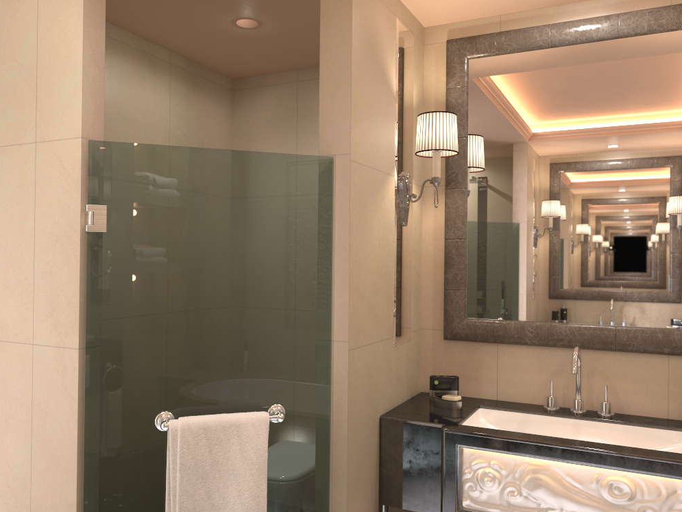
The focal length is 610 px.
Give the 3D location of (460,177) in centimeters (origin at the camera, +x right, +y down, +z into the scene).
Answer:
(52, -34, 263)

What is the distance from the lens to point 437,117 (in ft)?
7.81

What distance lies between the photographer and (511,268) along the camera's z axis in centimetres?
255

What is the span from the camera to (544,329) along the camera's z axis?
8.11 ft

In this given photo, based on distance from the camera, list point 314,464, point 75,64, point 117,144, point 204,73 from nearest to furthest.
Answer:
point 75,64 → point 204,73 → point 314,464 → point 117,144

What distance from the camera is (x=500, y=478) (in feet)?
6.80

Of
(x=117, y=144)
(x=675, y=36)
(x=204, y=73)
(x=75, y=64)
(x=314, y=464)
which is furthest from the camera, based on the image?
(x=117, y=144)

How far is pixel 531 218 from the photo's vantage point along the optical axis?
252cm

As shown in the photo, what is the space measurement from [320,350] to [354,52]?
261 centimetres

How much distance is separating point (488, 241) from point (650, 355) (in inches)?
29.9

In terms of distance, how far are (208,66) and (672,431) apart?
278 cm

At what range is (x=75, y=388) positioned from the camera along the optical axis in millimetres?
1816

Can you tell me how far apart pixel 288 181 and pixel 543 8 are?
305 centimetres

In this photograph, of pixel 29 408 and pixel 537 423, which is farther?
pixel 537 423

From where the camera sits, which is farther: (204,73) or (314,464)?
(314,464)

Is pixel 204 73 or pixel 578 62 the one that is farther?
pixel 204 73

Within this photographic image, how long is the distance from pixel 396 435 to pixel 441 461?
0.20 m

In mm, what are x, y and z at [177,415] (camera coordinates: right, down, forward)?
(-1290, 1255, 4774)

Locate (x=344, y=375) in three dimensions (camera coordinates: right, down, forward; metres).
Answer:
(0.01, 0.40, 2.05)

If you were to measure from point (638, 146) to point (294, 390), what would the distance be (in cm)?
319

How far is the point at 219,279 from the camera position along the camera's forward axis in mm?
5175

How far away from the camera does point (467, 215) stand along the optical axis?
2.64m

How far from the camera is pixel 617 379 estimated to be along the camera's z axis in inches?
94.0
